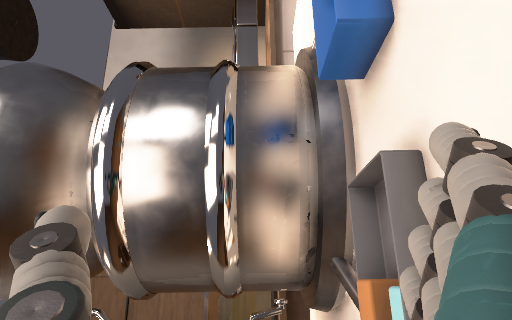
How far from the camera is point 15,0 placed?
6.709 feet

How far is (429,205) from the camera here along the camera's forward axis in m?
0.125

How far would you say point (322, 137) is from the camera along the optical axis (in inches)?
24.72

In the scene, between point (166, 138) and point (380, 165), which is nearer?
point (380, 165)

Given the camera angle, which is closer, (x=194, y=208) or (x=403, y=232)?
(x=403, y=232)

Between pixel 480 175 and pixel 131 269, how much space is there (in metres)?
0.734

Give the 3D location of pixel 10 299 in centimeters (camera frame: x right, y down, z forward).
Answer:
(-6.6, 3.7, 9.2)

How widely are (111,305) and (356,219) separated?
360.1cm

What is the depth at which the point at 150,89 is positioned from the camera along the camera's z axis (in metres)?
0.738

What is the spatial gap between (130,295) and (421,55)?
742 mm

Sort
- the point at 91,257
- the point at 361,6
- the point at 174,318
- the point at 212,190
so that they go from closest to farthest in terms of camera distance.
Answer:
1. the point at 361,6
2. the point at 212,190
3. the point at 91,257
4. the point at 174,318

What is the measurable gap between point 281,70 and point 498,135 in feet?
1.951

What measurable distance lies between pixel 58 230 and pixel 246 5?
2453 mm

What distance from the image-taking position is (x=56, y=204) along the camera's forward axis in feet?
2.351

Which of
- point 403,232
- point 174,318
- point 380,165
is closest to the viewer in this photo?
point 403,232

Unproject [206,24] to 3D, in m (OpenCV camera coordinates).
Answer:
(-0.425, -1.164, 2.934)

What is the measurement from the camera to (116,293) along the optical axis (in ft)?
11.324

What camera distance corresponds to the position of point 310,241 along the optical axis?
685 mm

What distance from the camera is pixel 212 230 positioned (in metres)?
0.660

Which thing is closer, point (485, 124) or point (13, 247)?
point (13, 247)

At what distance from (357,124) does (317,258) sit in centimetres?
28.1

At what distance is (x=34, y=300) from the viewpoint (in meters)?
0.091

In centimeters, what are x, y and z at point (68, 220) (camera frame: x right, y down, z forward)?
(-7.1, 2.3, 12.9)
